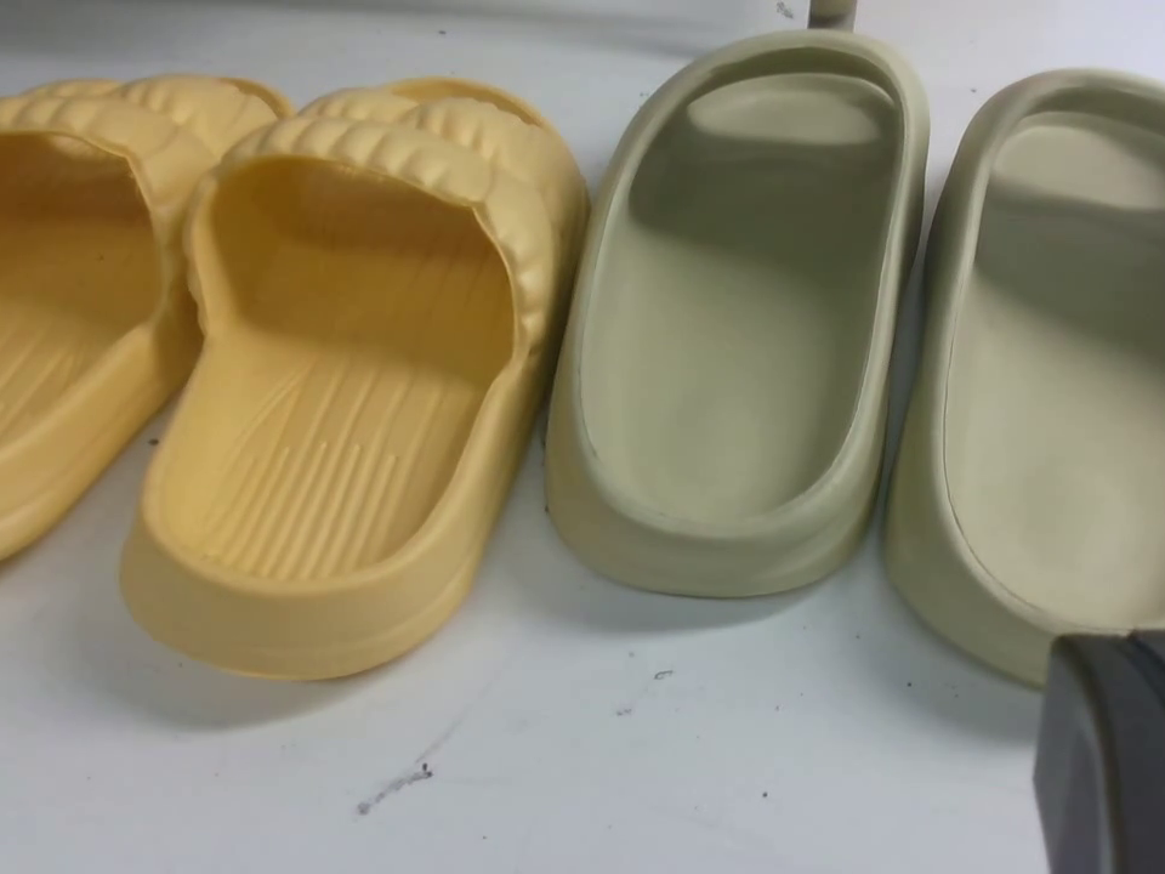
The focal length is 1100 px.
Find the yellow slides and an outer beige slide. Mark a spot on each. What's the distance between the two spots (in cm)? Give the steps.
Yellow slides: at (353, 387), depth ≈ 30.7 cm
Outer beige slide: at (1106, 364), depth ≈ 30.4 cm
Gap across the image ≈ 20.8 cm
Depth gap = 30.7 - 30.4 = 0.3 cm
Straight-line distance = sqrt(gap across the image^2 + depth gap^2) = sqrt(20.8^2 + 0.3^2) = 20.8 cm
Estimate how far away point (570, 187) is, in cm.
34.9
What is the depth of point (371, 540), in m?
0.267
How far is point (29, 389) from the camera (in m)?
0.308
